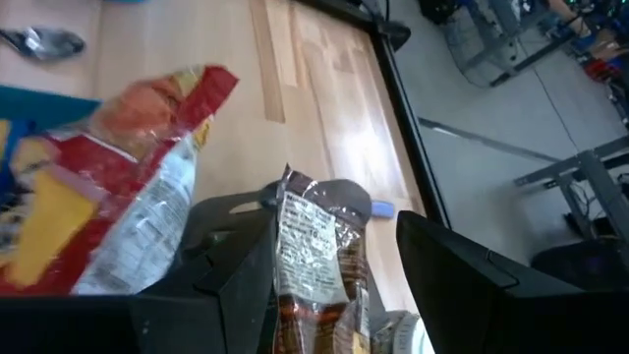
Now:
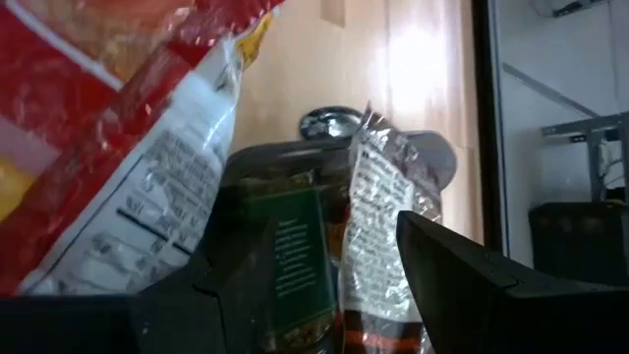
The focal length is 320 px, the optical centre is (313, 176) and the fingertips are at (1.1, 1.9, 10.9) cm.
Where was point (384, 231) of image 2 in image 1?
[311, 246]
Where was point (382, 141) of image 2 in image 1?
[303, 188]
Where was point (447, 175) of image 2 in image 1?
[368, 210]
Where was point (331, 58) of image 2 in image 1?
[277, 145]
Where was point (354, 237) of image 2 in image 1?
[285, 250]
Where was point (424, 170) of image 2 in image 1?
[344, 208]
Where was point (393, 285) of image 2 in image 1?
[322, 283]
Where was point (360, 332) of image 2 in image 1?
[291, 306]
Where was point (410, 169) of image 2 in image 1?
[330, 206]
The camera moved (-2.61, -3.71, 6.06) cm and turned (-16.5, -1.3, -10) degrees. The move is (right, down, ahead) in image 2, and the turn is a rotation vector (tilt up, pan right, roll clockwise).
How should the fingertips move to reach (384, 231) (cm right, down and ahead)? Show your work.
Same point in image 1: (311, 246)
Lens distortion: small
Without the rotation = (311, 246) rotated by (16.5, 1.3, 10) degrees = (314, 152)
Parallax in y = 152 - 231 = -79 px
Pixels from centre = 152 - 176 = -24 px
Depth = (focal length · move down - pixels from centre · move ahead) / parallax = (320 · (-3.71) - (-24) · 6.06) / (-79) = (-1187.2 - (-145.44)) / (-79) = -1041.76 / (-79) = 13.2 cm
Right of the camera = (x - centre x) · depth / focal length = (384 - 313) · 13.2 / 320 = 2.9 cm
Down from the camera = (y - centre y) · depth / focal length = (231 - 176) · 13.2 / 320 = 2.3 cm
Offset = (right, down, depth) - fingertips = (2.9, 2.3, 13.2) - (1.1, 1.9, 10.9) = (1.8, 0.4, 2.3) cm
Would closing now pinch that exact spot? no
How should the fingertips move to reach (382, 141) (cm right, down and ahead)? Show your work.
Same point in image 1: (303, 188)
Lens distortion: small
Without the rotation = (303, 188) rotated by (16.5, 1.3, 10) degrees = (316, 93)
Parallax in x = 316 - 382 = -66 px
Pixels from centre = 316 - 313 = 3 px
Depth = (focal length · move right - pixels from centre · move ahead) / parallax = (320 · (-2.61) - 3 · 6.06) / (-66) = (-835.2 - 18.18) / (-66) = -853.38 / (-66) = 12.9 cm
Right of the camera = (x - centre x) · depth / focal length = (382 - 313) · 12.9 / 320 = 2.8 cm
Down from the camera = (y - centre y) · depth / focal length = (141 - 176) · 12.9 / 320 = -1.4 cm
Offset = (right, down, depth) - fingertips = (2.8, -1.4, 12.9) - (1.1, 1.9, 10.9) = (1.7, -3.3, 2.0) cm
Would closing now pinch that exact spot? no
